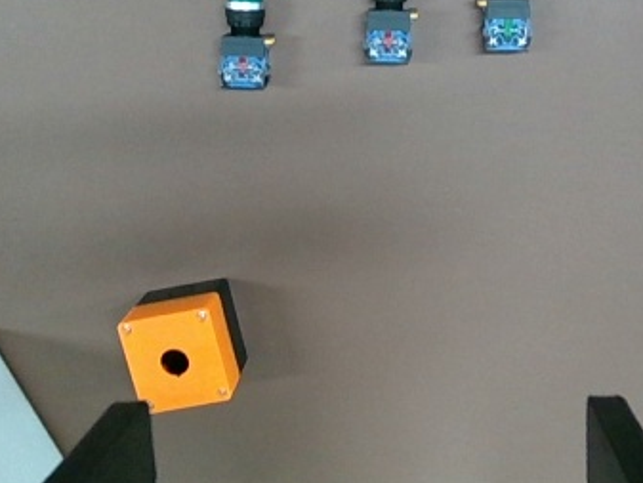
How far across, left or right, is the orange box at column 182, row 344 from the jaws? In cm, please. Roughly is fine. Count right as positive. -16
How far forward must the end effector still travel before its fingertips draw level with the orange box at column 182, row 344? In cm, please. Roughly is fine. 38
